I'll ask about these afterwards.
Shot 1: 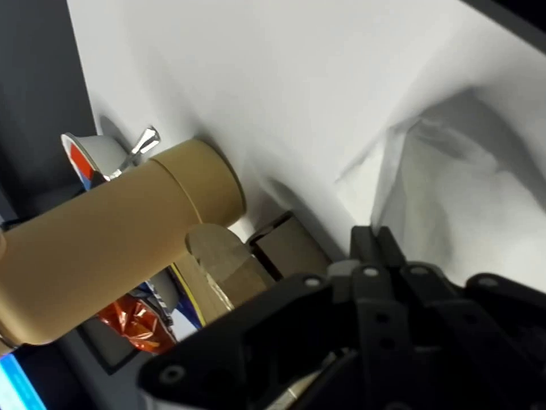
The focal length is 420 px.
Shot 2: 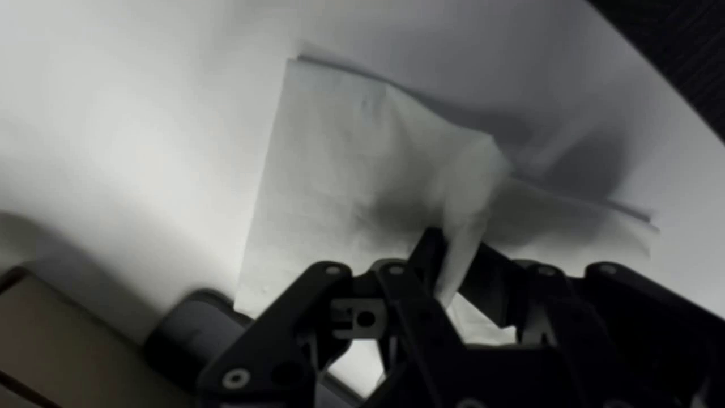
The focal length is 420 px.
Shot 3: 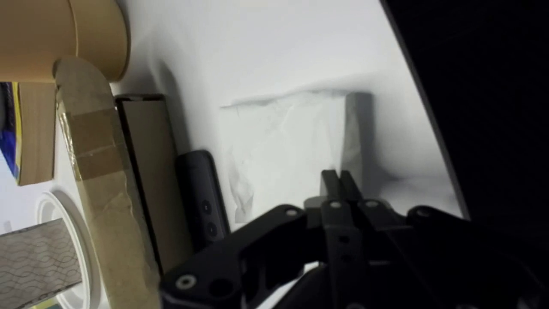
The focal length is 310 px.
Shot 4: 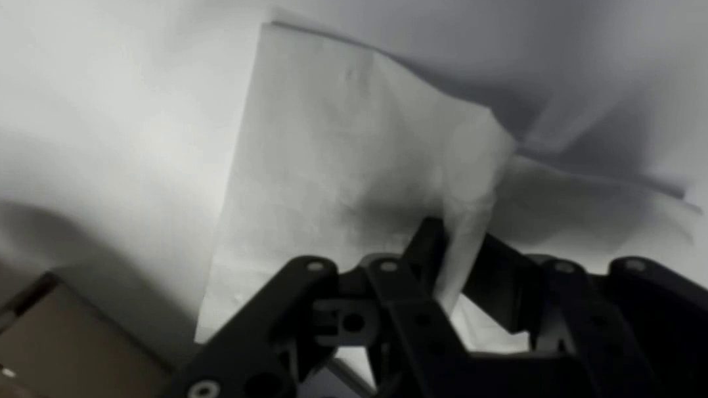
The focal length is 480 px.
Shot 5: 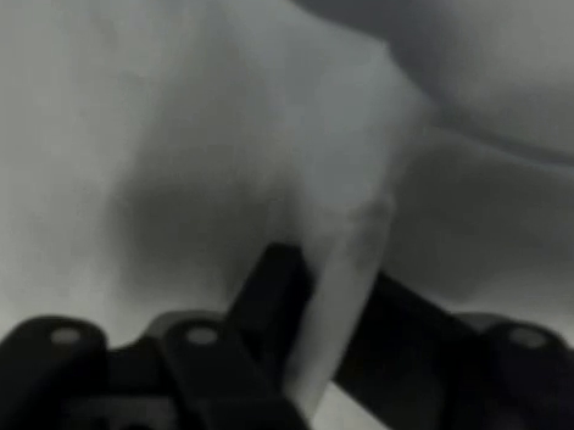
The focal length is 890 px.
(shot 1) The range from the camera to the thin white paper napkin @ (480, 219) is 19.3cm.
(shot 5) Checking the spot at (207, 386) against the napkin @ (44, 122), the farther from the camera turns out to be the napkin @ (44, 122).
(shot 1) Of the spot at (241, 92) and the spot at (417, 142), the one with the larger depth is the spot at (241, 92).
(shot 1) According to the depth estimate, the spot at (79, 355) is 282.4cm from the camera.
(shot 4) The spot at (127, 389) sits 16.3cm from the camera.
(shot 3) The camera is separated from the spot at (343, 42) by 17.9cm.
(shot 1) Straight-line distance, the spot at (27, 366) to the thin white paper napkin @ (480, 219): 316.9cm.
